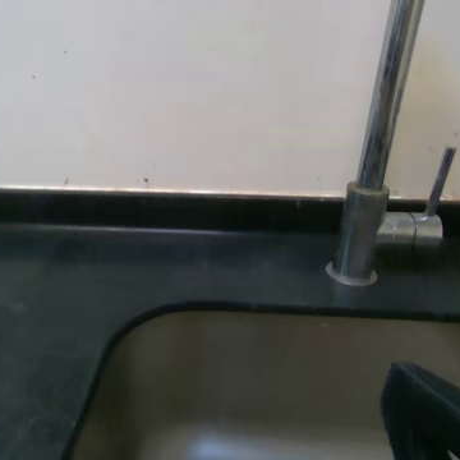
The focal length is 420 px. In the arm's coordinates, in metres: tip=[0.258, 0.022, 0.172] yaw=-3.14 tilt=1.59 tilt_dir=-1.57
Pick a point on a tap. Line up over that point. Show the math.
Tap: pixel (378, 152)
Where the gripper would land: below the image
Gap right in the image: about 0.160 m
Gap up in the image: about 0.283 m
Image right, in the arm's axes = (cos(yaw), sin(yaw)) = (cos(-3.14), sin(-3.14)) = (-1.000, -0.002)
Image up, in the arm's axes = (-sin(yaw), cos(yaw)) = (0.002, -1.000)
Move = gap right * image right + gap up * image up = 0.160 * (-1.000, -0.002) + 0.283 * (0.002, -1.000) = (-0.159, -0.283) m
New position = tip + move = (0.258, 0.022) + (-0.159, -0.283) = (0.099, -0.261) m
Distance to move = sqrt((-0.159)^2 + (-0.283)^2) = 0.325 m
Already lined up (within 0.02 m)? 0.325 >= 0.02, so no
